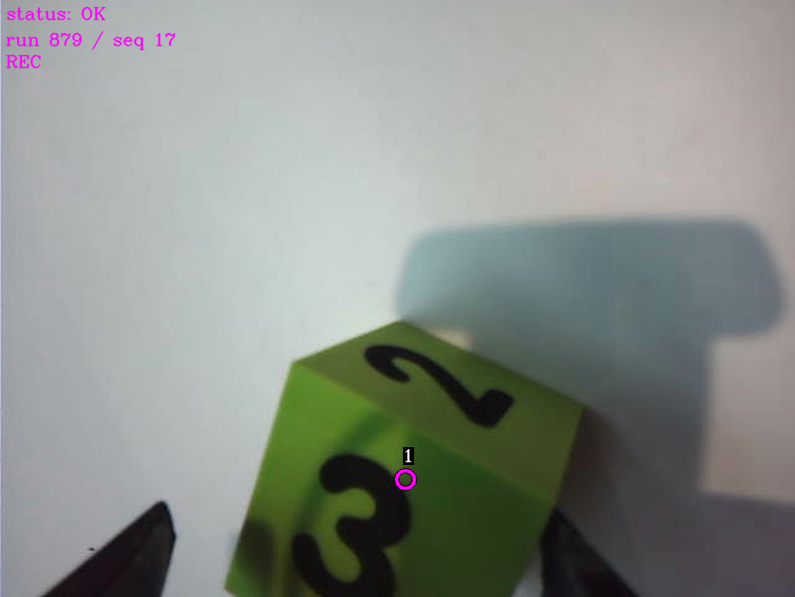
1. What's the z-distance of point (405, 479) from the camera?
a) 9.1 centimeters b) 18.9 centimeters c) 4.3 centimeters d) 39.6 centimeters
a
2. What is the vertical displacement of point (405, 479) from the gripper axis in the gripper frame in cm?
up by 1.0 centimeters
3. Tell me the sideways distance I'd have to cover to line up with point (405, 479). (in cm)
right by 0.9 centimeters
